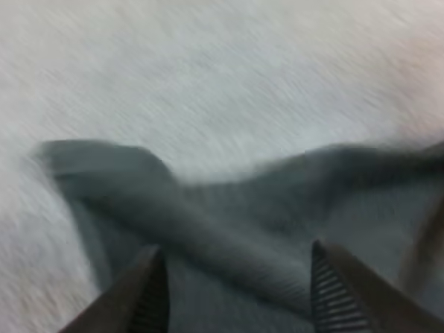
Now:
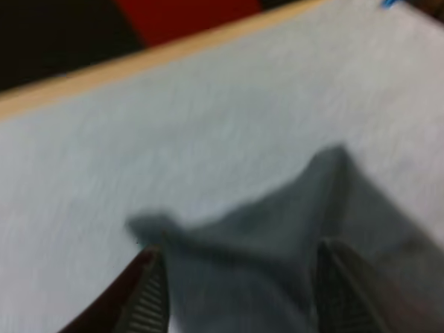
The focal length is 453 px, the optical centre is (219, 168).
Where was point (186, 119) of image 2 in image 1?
[217, 5]
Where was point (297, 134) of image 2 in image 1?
[386, 87]
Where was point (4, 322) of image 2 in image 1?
out of view
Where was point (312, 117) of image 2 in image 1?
[404, 65]
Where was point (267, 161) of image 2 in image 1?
[345, 120]
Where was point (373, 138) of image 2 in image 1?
out of view
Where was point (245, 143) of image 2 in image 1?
[311, 78]
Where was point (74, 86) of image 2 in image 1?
out of view
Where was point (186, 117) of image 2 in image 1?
[217, 1]
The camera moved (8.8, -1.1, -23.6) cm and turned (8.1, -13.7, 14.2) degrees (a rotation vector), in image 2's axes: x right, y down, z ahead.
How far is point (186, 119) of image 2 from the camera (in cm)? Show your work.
Match in image 1: (217, 5)
Lens distortion: small
Without the rotation = (217, 5) rotated by (-8.1, 13.7, -14.2) degrees = (292, 64)
Parallax in x = 292 - 186 = 106 px
Pixels from centre = 292 - 219 = 73 px
Depth = (focal length * move right - pixels from centre * move ahead) / parallax = (453 * 8.8 - 73 * (-23.6)) / 106 = (3986.4 - (-1722.8)) / 106 = 5709.2 / 106 = 53.9 cm
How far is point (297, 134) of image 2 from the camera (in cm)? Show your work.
Match in image 1: (386, 87)
Lens distortion: small
Without the rotation = (386, 87) rotated by (-8.1, 13.7, -14.2) degrees = (496, 89)
Parallax in x = 496 - 297 = 199 px
Pixels from centre = 496 - 219 = 277 px
Depth = (focal length * move right - pixels from centre * move ahead) / parallax = (453 * 8.8 - 277 * (-23.6)) / 199 = (3986.4 - (-6537.2)) / 199 = 10523.6 / 199 = 52.9 cm
